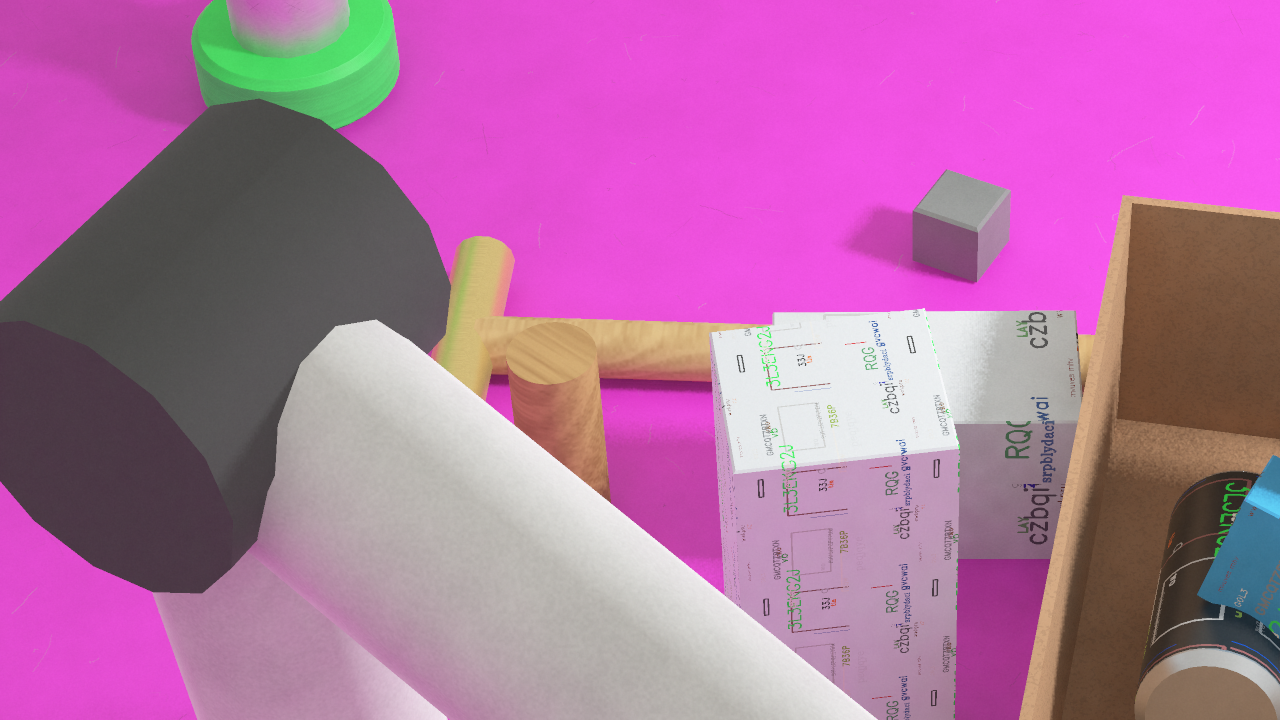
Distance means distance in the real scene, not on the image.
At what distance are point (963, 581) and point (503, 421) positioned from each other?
711 millimetres

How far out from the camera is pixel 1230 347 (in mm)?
1200

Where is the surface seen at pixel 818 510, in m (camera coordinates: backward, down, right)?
(-0.978, 0.049, 0.058)

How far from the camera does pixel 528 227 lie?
4.448 ft

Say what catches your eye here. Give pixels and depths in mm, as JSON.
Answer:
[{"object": "box", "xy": [844, 502], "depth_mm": 976}, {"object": "block", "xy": [961, 225], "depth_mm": 1293}]

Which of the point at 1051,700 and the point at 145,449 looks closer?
the point at 145,449

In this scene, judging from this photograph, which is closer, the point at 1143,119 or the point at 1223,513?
the point at 1223,513

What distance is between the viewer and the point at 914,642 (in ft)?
3.369

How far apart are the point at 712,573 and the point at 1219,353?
221 mm

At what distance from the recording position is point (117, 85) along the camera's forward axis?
1450 mm

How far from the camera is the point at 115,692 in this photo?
3.836ft

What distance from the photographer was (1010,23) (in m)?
1.444

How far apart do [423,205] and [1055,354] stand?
0.339 meters

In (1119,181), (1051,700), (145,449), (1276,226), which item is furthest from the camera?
(1119,181)

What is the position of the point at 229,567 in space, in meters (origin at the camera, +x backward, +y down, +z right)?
(-0.484, 0.033, -0.066)

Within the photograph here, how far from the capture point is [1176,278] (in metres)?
1.182

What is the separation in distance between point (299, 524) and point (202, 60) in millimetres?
953

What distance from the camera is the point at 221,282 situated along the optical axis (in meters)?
0.478
